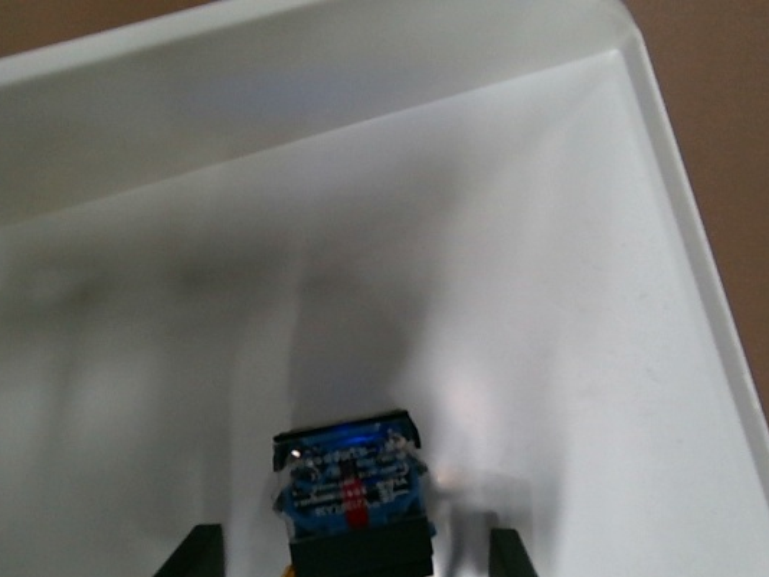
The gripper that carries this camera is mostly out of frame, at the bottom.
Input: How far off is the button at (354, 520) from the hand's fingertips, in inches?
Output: 1.5 in
